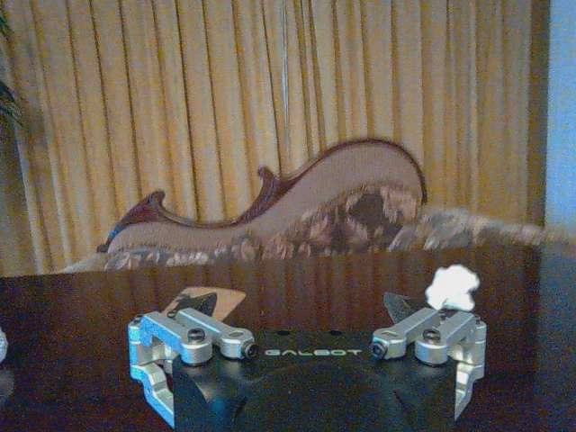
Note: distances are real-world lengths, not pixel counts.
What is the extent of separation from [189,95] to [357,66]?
1.072 m

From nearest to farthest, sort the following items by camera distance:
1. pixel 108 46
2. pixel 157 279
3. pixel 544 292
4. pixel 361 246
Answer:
pixel 544 292
pixel 157 279
pixel 361 246
pixel 108 46

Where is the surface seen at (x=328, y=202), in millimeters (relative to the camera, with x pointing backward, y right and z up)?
(-1546, 190, 69)

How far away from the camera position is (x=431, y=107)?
2232 millimetres

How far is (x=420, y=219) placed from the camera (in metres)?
1.477

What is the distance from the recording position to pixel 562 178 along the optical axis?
5.849 feet

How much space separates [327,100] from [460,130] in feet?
2.903

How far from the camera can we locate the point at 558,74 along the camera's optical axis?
177.3 cm

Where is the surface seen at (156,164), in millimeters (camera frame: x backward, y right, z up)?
(-2261, -827, 346)

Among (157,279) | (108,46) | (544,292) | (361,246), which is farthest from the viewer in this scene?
(108,46)

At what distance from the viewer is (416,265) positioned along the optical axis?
543 mm

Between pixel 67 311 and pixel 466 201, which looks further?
pixel 466 201

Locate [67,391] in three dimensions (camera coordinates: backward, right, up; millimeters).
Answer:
(-287, -179, -143)

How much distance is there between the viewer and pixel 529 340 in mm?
313

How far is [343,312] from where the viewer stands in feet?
1.293

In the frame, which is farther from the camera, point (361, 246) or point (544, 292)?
point (361, 246)

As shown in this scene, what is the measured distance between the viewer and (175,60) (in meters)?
2.170

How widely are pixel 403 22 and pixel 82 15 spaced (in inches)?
77.69

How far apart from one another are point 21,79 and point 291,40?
1.707 meters

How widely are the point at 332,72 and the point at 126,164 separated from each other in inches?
56.74

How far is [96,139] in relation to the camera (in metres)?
2.244

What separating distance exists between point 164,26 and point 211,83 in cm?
44.1

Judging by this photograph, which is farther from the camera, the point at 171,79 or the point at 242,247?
the point at 171,79
